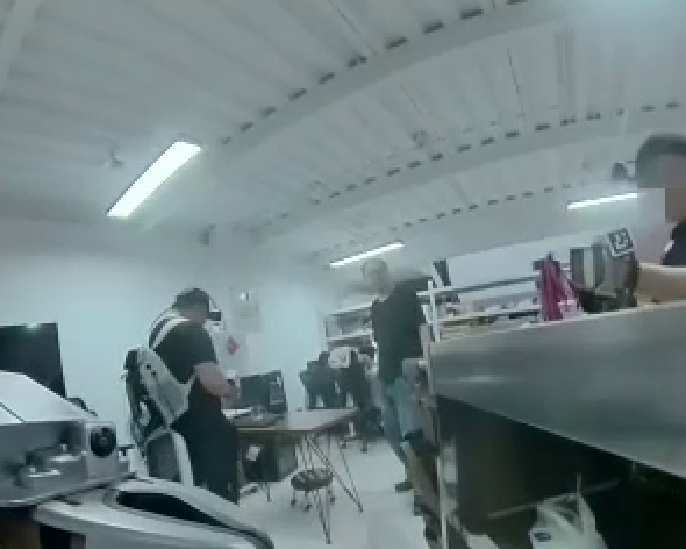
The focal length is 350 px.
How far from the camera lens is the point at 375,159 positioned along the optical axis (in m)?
3.289

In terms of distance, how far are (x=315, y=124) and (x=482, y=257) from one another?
2.529 m

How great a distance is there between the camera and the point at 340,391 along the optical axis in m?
3.698

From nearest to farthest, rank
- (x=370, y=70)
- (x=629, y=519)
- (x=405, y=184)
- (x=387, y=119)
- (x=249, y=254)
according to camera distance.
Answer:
(x=629, y=519) < (x=370, y=70) < (x=387, y=119) < (x=405, y=184) < (x=249, y=254)

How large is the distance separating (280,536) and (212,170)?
2.775 metres

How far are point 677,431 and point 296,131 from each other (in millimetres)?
2924

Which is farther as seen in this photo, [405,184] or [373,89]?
[405,184]

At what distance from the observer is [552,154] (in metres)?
3.095

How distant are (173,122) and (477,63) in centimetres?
203.0

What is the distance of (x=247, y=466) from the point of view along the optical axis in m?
2.683

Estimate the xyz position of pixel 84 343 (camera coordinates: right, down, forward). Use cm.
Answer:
(-233.9, 47.5, 280.2)

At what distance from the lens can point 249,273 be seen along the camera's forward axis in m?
4.386

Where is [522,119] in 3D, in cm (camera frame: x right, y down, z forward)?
(140.2, -133.2, 271.5)

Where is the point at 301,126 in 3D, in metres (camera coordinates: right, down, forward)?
(-0.308, -1.088, 2.642)

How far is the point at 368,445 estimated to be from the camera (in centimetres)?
354.5

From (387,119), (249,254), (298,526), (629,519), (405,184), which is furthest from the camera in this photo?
(249,254)

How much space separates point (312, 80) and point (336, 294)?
3267mm

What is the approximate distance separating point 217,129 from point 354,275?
3297 millimetres

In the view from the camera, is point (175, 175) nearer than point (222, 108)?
No

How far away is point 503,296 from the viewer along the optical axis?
12.584ft

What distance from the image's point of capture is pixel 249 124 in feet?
8.630

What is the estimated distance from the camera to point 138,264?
3.474 meters

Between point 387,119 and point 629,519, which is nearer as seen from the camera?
point 629,519
